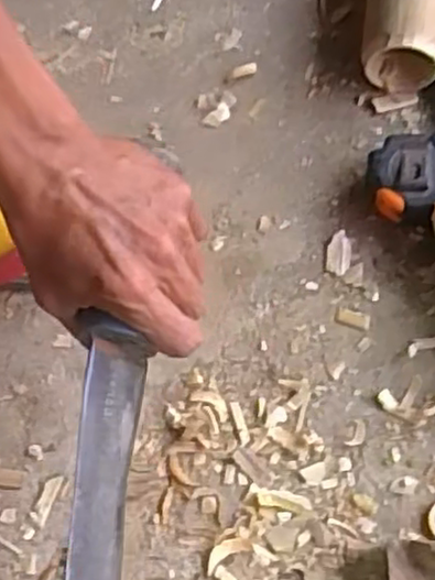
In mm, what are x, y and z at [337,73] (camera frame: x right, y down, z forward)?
(85, -150, 556)

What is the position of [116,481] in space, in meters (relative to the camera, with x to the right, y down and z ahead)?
(-0.048, 0.092, 0.371)

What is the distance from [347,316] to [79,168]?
0.665 ft

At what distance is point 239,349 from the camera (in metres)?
0.497

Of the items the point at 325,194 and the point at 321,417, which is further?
the point at 325,194

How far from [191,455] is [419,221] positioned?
21.1 centimetres

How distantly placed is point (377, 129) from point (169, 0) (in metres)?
0.185

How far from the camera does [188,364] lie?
19.60 inches

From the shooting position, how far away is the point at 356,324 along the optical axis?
1.607 feet

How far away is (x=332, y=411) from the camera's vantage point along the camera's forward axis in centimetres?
47.2

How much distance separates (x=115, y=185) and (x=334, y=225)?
194 millimetres

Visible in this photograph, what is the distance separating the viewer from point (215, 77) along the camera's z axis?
22.63 inches

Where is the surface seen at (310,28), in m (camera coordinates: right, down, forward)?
(0.067, -0.184, 0.573)

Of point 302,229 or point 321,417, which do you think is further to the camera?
point 302,229

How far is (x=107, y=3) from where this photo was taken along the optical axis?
24.21 inches

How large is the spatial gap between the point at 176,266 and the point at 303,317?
0.149 meters

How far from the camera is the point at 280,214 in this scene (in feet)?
1.731

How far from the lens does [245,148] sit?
55.3 centimetres

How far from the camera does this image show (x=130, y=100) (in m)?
0.580

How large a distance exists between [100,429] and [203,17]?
0.346 m
